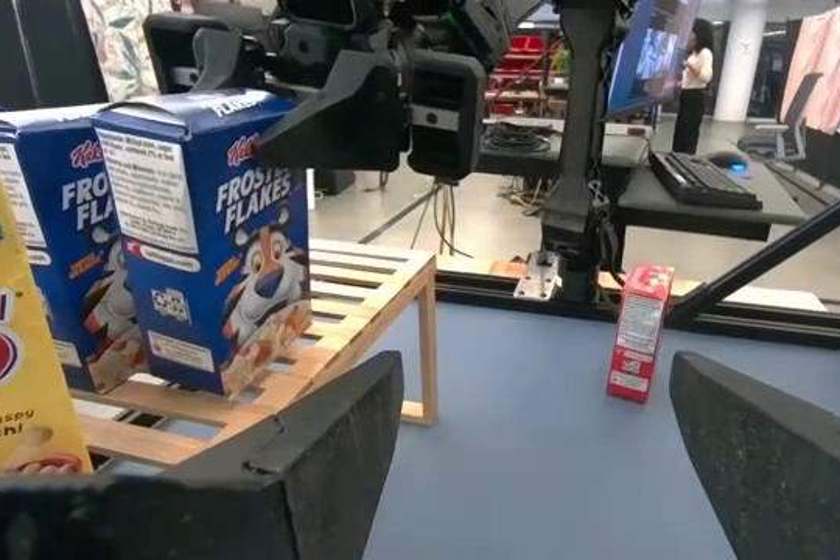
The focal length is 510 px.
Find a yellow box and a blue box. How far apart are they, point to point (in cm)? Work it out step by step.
Yellow box: pixel (38, 437), depth ≈ 14.8 cm
Blue box: pixel (47, 164), depth ≈ 19.7 cm
Offset across the image ≈ 10.2 cm
Depth offset = 19.7 - 14.8 = 4.9 cm
Distance = √(offset across the image² + depth offset²) = √(10.2² + 4.9²) = 11.3 cm
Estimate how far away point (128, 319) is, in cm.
24.0
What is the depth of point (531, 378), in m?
0.55
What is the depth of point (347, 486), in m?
0.08
